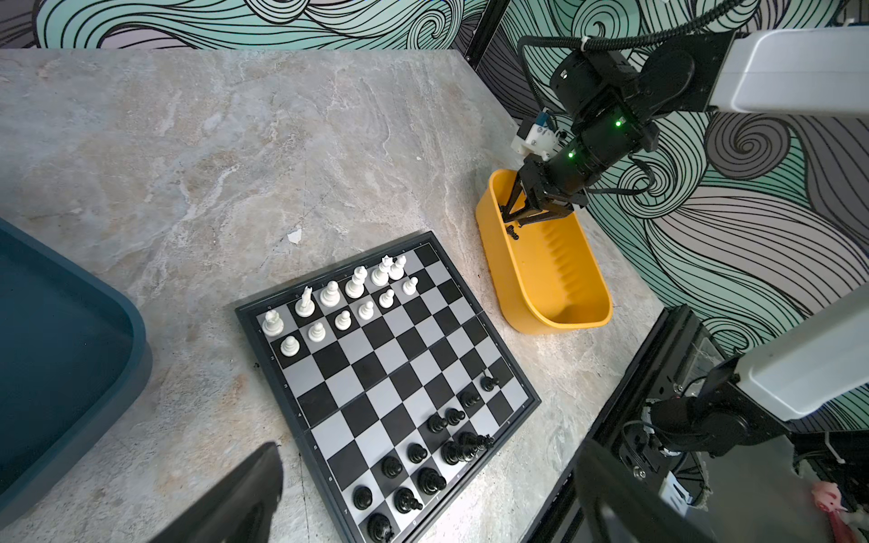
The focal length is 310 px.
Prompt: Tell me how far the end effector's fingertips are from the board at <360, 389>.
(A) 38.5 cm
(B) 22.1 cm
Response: (B)

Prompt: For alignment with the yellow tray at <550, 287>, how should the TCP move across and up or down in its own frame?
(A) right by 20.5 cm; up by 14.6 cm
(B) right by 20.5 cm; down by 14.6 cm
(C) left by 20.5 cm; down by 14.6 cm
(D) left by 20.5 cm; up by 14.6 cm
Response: (B)

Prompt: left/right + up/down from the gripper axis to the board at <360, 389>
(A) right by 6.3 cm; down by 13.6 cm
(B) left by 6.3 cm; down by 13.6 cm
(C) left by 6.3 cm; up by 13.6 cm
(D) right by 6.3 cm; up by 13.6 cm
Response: (B)

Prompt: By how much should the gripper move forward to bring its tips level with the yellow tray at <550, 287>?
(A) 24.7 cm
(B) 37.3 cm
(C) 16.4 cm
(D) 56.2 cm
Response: (B)

